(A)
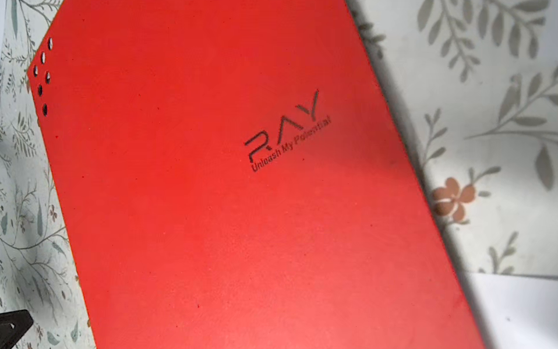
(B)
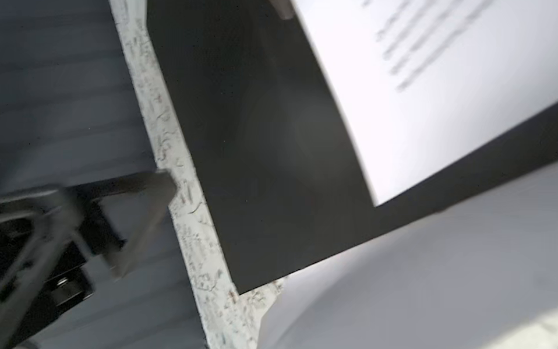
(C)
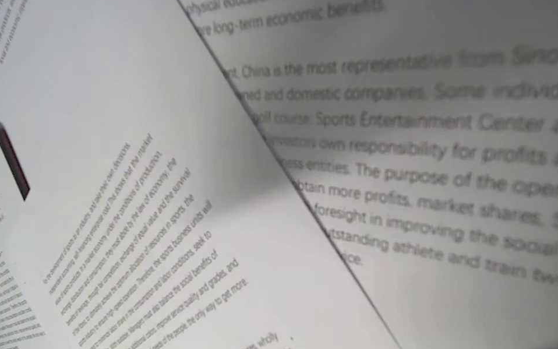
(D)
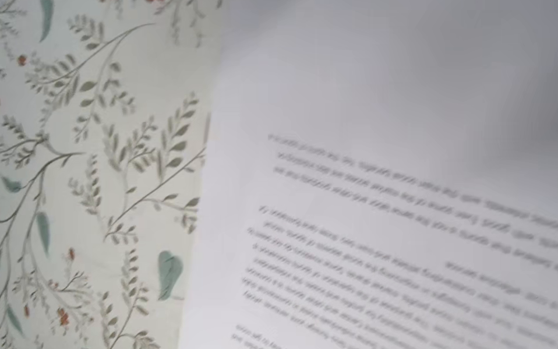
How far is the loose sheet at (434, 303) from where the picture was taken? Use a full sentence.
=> The loose sheet at (434, 303) has a depth from the camera of 6.1 inches.
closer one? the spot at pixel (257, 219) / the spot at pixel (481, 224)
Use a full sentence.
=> Between the spot at pixel (481, 224) and the spot at pixel (257, 219), the nearer to the camera turns out to be the spot at pixel (481, 224).
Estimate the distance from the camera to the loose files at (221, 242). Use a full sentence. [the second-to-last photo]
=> The depth of the loose files at (221, 242) is 5.1 inches.
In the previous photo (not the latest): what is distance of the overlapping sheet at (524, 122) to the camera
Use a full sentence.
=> The overlapping sheet at (524, 122) lies at roughly 2.9 inches from the camera.
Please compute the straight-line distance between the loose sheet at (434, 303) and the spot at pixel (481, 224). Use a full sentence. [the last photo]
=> The distance from the loose sheet at (434, 303) to the spot at pixel (481, 224) is 1.4 inches.
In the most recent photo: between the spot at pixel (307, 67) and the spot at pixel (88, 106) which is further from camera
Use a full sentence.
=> Between the spot at pixel (307, 67) and the spot at pixel (88, 106), the greater distance from the camera belongs to the spot at pixel (88, 106).
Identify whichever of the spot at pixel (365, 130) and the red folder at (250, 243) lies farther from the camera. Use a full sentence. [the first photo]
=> Of the two, the spot at pixel (365, 130) and the red folder at (250, 243), the farther is the red folder at (250, 243).
